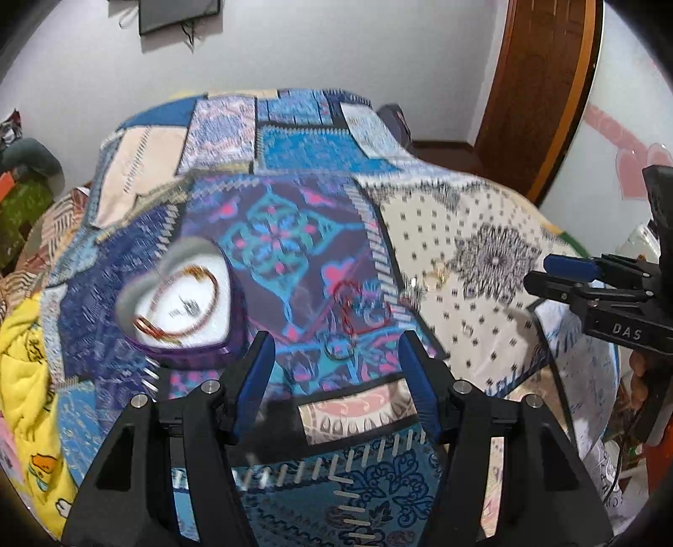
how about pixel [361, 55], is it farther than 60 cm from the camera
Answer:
Yes.
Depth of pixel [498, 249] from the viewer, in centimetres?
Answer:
23.6
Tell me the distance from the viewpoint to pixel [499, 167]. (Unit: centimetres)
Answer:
161.1
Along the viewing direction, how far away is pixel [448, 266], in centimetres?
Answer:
24.7
